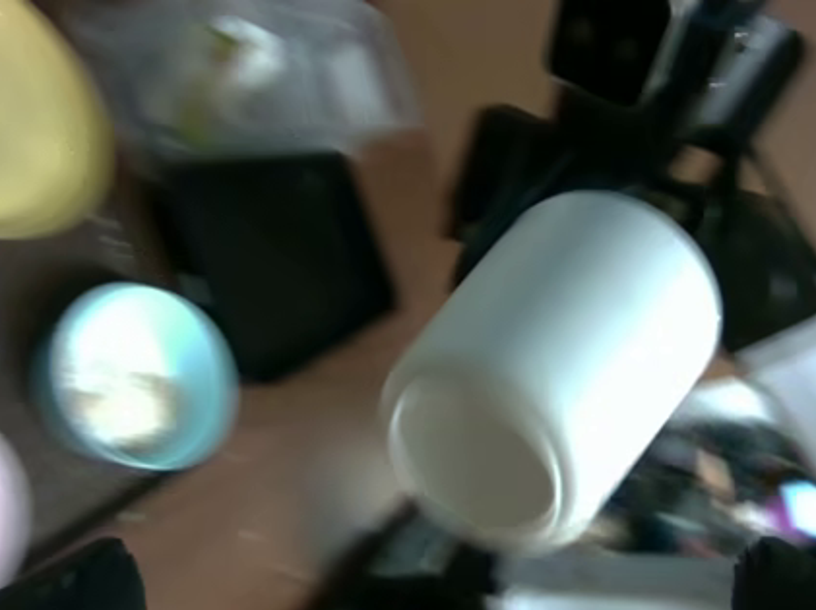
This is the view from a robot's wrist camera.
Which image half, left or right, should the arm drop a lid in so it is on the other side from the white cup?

Left

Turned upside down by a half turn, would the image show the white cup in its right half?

No

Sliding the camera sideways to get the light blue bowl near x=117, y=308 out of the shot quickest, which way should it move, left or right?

Right

